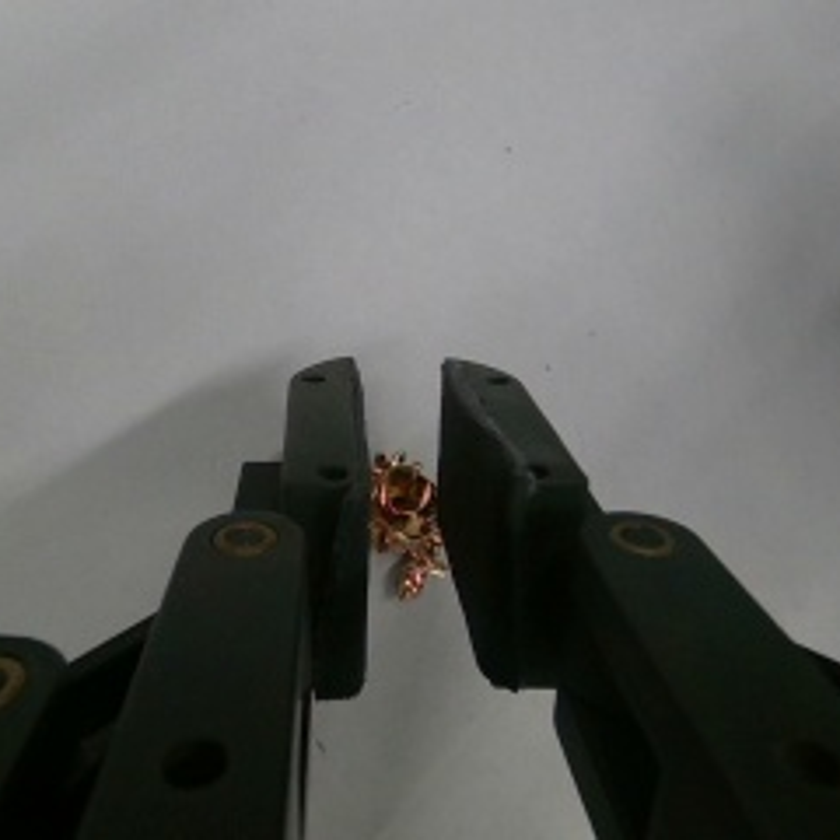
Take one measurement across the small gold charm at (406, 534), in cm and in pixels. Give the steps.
Real size ≈ 2.2 cm
Edge pixels: (395, 453), (415, 595)
Size in pixels = √((415 - 395)² + (595 - 453)²) = 143 px
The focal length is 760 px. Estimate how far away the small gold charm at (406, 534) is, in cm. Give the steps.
Depth = focal length × real size / size in pixels = 760 × 2.2 / 143 = 11.7 cm
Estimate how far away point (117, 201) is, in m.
0.106
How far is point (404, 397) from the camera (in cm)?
11.9
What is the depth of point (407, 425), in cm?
11.6
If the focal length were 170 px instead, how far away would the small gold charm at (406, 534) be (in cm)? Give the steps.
Depth = focal length × real size / size in pixels = 170 × 2.2 / 143 = 2.6 cm
